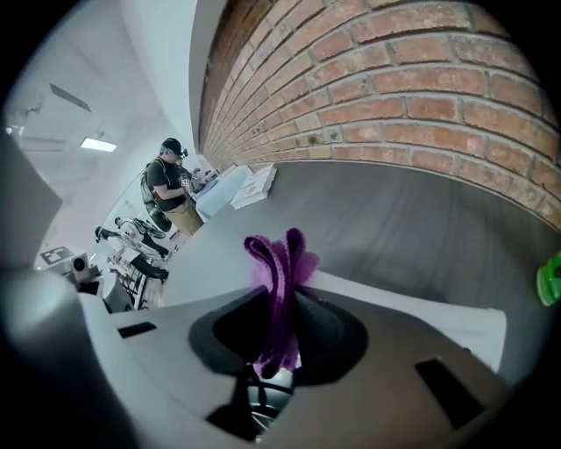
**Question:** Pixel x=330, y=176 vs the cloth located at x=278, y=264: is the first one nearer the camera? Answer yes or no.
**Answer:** no

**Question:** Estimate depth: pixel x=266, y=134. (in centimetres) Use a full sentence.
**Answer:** Pixel x=266, y=134 is at a depth of 62.1 cm.

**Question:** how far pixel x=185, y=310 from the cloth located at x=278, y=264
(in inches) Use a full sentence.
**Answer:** As the crow flies, pixel x=185, y=310 to the cloth located at x=278, y=264 is 14.8 in.

